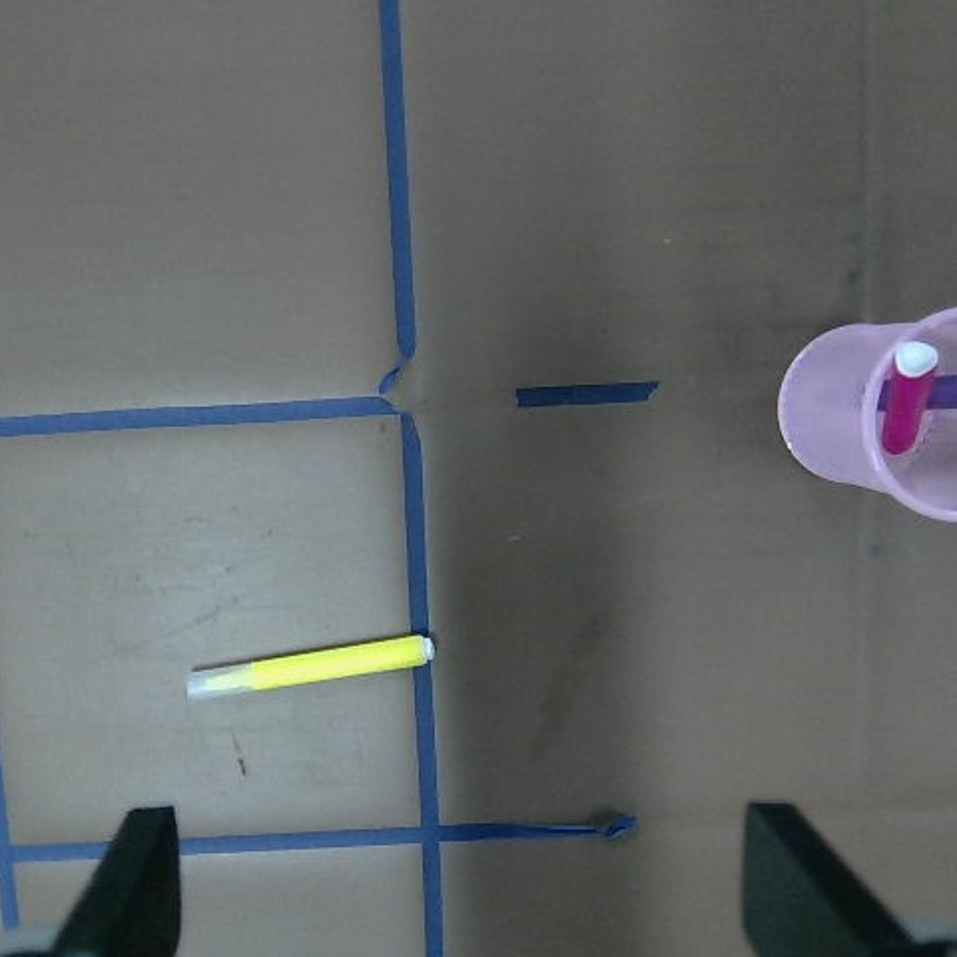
up/down in my cam frame to face the pink pen
up
Give the horizontal offset in the image from the fingertips to the pink pen. I need it in centimeters.
19.6 centimeters to the right
how far is the pink pen in front of gripper along the direction its pointing
I need it in centimeters.
about 21.4 centimeters
